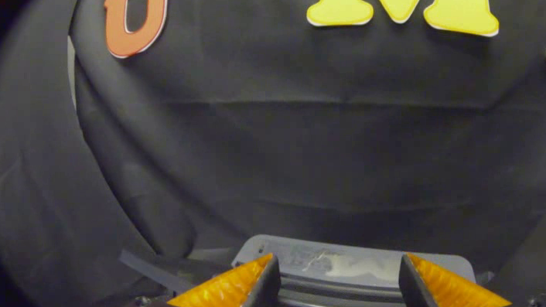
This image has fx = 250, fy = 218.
Work out how far point (172, 59) is from the camera's viewpoint.
Point (172, 59) is at a depth of 382 millimeters.
Range to point (277, 192)?
The camera sees point (277, 192) at a depth of 434 millimeters.
How much distance lies between point (172, 59) and point (216, 192), point to point?
A string stretched from point (172, 59) to point (216, 192) would measure 298 millimeters.
Taking 200 millimeters as the threshold, is point (309, 164) beyond it from the camera? (yes/no)
Yes.
Find which of point (510, 23) and point (451, 222) lies farther from the camera.
For point (510, 23) versus point (451, 222), the deeper object is point (451, 222).
Let me know the depth of point (216, 192).
The range from the camera to point (216, 192) is 489 millimeters.
Q: distance between point (510, 23) and point (309, 164)?
Going straight from point (510, 23) to point (309, 164) covers 395 millimeters.
